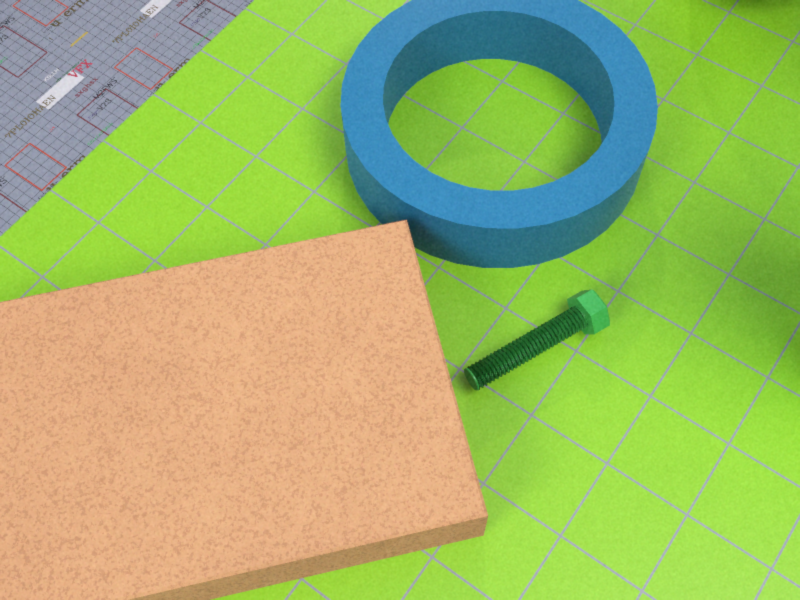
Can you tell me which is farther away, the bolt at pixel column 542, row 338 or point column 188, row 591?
the bolt at pixel column 542, row 338

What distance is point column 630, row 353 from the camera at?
0.291 m

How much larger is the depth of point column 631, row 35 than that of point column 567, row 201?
0.064 m

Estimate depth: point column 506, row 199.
0.291 m

